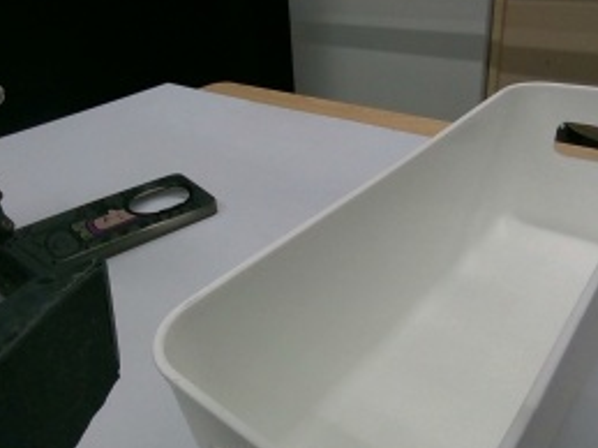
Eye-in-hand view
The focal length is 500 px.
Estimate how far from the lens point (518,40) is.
Depth: 1395 millimetres.
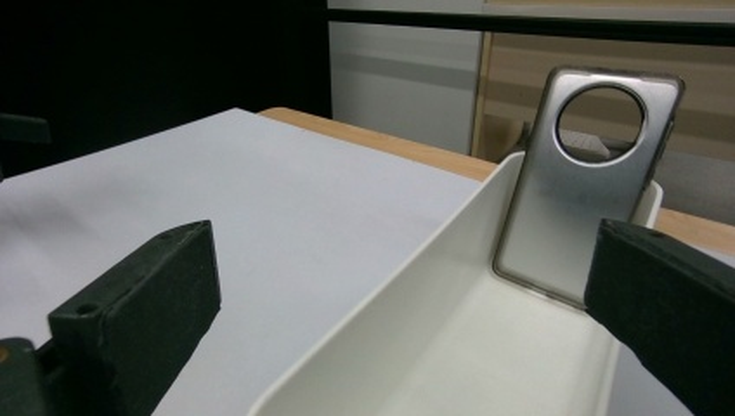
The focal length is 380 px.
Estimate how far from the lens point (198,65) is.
Depth: 1221 millimetres.
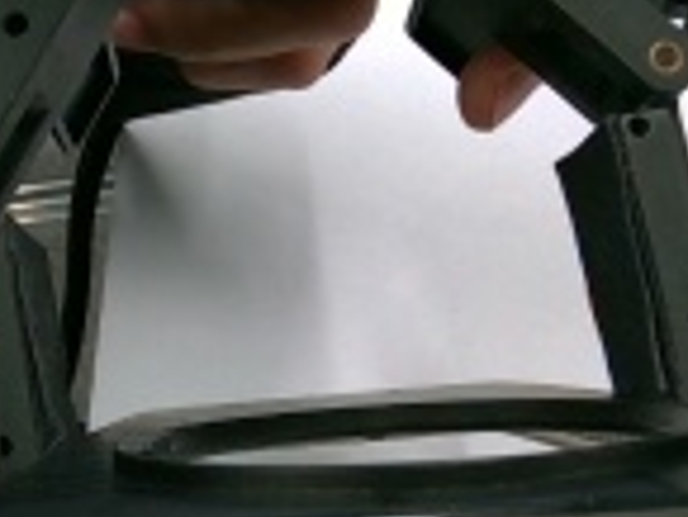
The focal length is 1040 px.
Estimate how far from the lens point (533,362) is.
Depth: 266 millimetres.
